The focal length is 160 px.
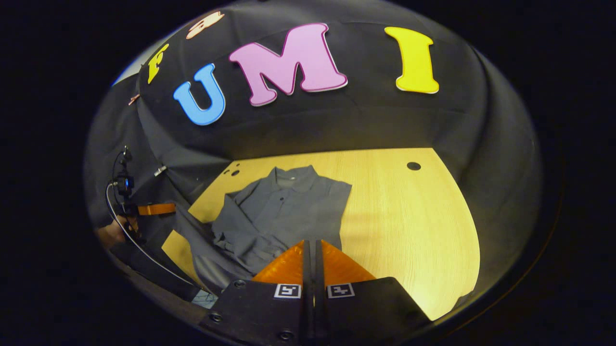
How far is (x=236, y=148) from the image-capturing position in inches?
28.86

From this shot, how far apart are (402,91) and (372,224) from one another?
0.479m

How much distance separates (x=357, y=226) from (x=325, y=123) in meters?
0.420

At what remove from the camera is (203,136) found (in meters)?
0.666

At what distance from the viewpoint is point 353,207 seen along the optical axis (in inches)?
16.28

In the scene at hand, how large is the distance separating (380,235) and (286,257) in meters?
0.292

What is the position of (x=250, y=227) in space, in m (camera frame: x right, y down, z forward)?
(-0.175, 0.169, 0.414)

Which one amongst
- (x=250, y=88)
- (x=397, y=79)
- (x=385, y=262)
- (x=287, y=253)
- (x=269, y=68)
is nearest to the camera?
(x=287, y=253)

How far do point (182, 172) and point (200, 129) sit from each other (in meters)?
0.367

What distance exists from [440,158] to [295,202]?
25.37 inches

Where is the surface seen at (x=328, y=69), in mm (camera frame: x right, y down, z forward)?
(62, -378, 366)

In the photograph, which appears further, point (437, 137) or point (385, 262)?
point (437, 137)

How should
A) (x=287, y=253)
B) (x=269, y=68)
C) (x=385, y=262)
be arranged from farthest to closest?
(x=269, y=68) > (x=385, y=262) > (x=287, y=253)

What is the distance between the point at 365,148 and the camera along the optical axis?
61.1 centimetres

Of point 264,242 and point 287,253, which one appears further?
point 264,242

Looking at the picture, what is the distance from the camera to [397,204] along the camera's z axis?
371 mm

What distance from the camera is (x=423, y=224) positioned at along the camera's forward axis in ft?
0.956

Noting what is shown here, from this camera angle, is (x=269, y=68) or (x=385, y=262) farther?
(x=269, y=68)

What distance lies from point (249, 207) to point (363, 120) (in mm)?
540

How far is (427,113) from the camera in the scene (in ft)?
1.285

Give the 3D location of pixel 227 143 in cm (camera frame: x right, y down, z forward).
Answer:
(-42.1, -19.5, 70.2)

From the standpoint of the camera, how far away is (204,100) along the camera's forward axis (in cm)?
46.6

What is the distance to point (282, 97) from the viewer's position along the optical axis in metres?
0.478
